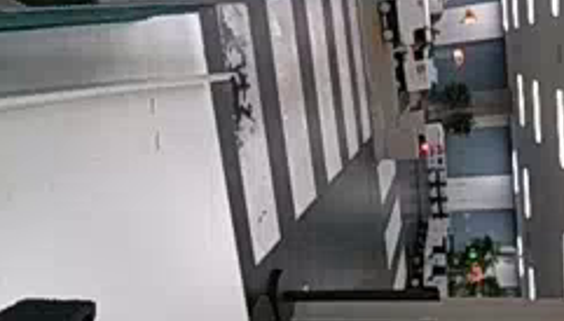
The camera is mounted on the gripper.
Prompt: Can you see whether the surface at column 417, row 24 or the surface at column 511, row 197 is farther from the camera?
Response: surface at column 511, row 197

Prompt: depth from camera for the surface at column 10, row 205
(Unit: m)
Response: 0.3

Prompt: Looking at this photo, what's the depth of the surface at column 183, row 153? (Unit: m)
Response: 0.6

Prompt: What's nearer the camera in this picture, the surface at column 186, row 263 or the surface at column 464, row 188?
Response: surface at column 186, row 263

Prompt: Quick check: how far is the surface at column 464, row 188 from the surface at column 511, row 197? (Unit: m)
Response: 1.1

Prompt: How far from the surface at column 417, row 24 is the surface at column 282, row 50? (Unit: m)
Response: 4.3

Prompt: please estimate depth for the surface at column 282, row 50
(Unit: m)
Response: 3.3

